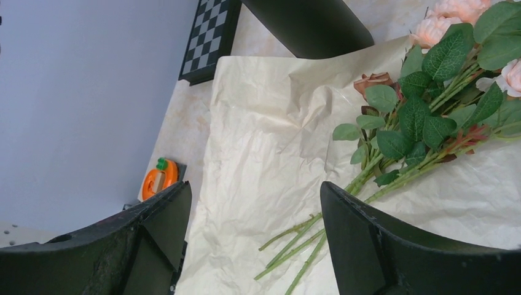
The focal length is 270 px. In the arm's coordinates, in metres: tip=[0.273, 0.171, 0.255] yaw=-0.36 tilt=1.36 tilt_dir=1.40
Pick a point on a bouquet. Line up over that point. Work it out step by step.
Bouquet: at (411, 147)
Where the gripper would land: (389, 228)
Offset right in the picture ≈ 0.049 m
Offset up in the picture ≈ 0.080 m
Picture right, in the arm's axes = (cos(yaw), sin(yaw)) = (cos(-0.36), sin(-0.36)) = (0.936, -0.352)
Picture up, in the arm's axes = (-sin(yaw), cos(yaw)) = (0.352, 0.936)
Move = offset right × picture right + offset up × picture up = 0.049 × (0.936, -0.352) + 0.080 × (0.352, 0.936) = (0.074, 0.058) m
Target = tip + move = (0.273, 0.171) + (0.074, 0.058) = (0.347, 0.229) m
Length of the move = √(0.074² + 0.058²) = 0.094 m
Lined up before the move (within 0.02 m)? 0.094 ≥ 0.02, so no
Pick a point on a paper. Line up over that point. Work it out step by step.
Paper: at (284, 98)
Where the gripper would land: (389, 228)
Offset right in the picture ≈ -0.100 m
Offset up in the picture ≈ 0.198 m
Picture right, in the arm's axes = (cos(yaw), sin(yaw)) = (cos(-0.36), sin(-0.36)) = (0.936, -0.352)
Picture up, in the arm's axes = (-sin(yaw), cos(yaw)) = (0.352, 0.936)
Move = offset right × picture right + offset up × picture up = -0.100 × (0.936, -0.352) + 0.198 × (0.352, 0.936) = (-0.024, 0.221) m
Target = tip + move = (0.273, 0.171) + (-0.024, 0.221) = (0.249, 0.392) m
Length of the move = √((-0.024)² + 0.221²) = 0.222 m
Lined up before the move (within 0.02 m)? 0.222 ≥ 0.02, so no
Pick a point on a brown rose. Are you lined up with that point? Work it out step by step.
Brown rose: at (376, 79)
Where the gripper would land: (389, 228)
Offset right in the picture ≈ 0.032 m (as if seen from straight overhead; perspective puts the point's pixel left of the landing spot)
Offset up in the picture ≈ 0.176 m
Picture right, in the arm's axes = (cos(yaw), sin(yaw)) = (cos(-0.36), sin(-0.36)) = (0.936, -0.352)
Picture up, in the arm's axes = (-sin(yaw), cos(yaw)) = (0.352, 0.936)
Move = offset right × picture right + offset up × picture up = 0.032 × (0.936, -0.352) + 0.176 × (0.352, 0.936) = (0.092, 0.153) m
Target = tip + move = (0.273, 0.171) + (0.092, 0.153) = (0.365, 0.324) m
Length of the move = √(0.092² + 0.153²) = 0.179 m
Lined up (within 0.02 m)? 0.179 ≥ 0.02, so no
